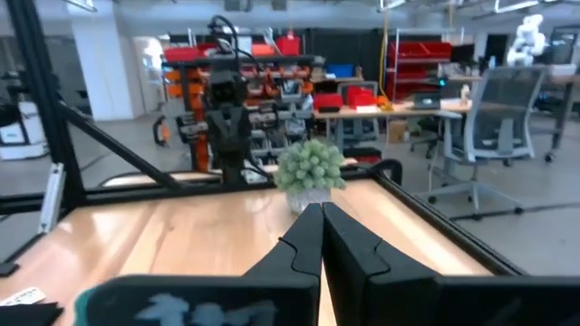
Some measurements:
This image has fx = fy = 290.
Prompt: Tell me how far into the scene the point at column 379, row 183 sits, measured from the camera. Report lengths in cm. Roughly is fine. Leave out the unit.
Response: 73

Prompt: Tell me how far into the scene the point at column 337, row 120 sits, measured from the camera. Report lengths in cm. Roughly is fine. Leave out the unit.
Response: 261

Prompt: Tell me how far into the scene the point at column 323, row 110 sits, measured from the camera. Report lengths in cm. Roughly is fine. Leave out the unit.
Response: 231

